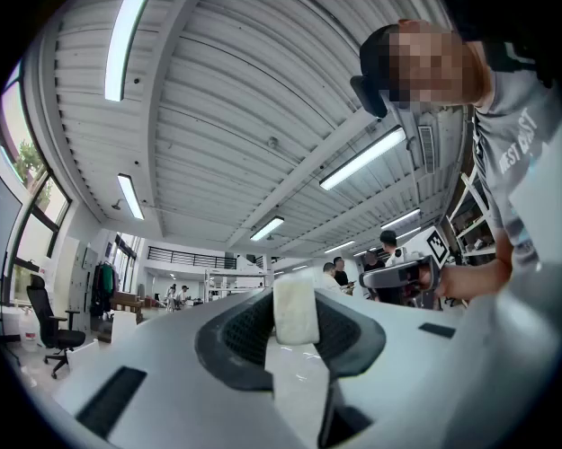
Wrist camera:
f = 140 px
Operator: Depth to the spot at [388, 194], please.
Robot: 8.4 ft
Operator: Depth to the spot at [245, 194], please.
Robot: 7.8 ft
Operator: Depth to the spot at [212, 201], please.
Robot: 8.0 ft
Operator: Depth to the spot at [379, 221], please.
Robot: 13.2 ft
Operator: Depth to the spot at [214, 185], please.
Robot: 6.8 ft
